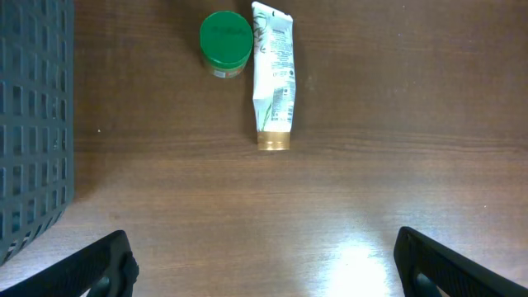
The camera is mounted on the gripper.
Q1. what's the x/y/z offset of the tube from the fingertips in m? camera axes: x right, y down, z forward
A1. (0.015, -0.117, 0.290)

Q2. the fingertips are the origin. camera axes are x right, y down, z forward. where is the green-lidded jar, in m?
A2. (-0.046, -0.177, 0.233)

